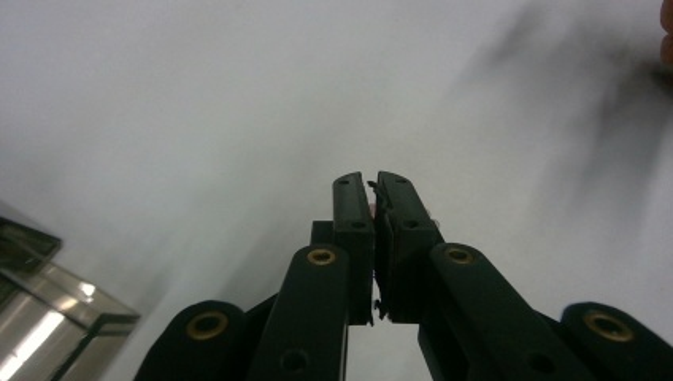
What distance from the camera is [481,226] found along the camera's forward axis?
0.636 feet

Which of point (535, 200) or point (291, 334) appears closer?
point (291, 334)

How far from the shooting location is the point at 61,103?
0.690 ft

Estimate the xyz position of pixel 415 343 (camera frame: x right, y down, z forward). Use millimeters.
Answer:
(38, 75, 168)

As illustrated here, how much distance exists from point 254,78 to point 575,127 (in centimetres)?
21.3

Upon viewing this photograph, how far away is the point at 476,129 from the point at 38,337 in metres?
0.259

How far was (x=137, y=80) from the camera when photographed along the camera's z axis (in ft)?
0.723

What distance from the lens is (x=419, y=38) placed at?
0.811 ft

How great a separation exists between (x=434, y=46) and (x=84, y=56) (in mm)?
237

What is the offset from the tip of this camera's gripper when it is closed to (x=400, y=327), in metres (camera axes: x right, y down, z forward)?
(0.022, 0.060, 0.057)

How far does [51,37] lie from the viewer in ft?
0.756

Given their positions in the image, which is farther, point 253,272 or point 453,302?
point 253,272

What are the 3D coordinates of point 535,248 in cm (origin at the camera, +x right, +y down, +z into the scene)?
(11.1, 3.2, 19.0)

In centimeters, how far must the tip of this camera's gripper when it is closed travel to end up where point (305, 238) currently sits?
7.9

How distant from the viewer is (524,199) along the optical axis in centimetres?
20.2

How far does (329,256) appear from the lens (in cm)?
7.6

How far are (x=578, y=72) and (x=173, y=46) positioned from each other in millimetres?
283

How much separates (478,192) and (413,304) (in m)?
0.139

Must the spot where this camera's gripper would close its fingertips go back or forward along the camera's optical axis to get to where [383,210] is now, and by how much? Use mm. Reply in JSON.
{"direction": "back", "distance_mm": 21}

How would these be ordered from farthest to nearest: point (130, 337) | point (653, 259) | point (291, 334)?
point (653, 259) → point (130, 337) → point (291, 334)

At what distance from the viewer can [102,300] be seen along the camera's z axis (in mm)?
167

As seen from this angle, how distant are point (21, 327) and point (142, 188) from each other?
0.270ft

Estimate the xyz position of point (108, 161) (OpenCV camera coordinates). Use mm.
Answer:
(-131, -17, 197)

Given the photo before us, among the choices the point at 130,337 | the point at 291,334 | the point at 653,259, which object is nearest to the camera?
the point at 291,334

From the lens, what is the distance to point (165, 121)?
0.687 ft

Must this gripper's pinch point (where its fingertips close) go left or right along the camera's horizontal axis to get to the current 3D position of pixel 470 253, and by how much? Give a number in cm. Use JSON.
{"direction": "right", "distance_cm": 2.0}

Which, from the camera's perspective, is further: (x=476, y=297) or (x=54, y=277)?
(x=54, y=277)
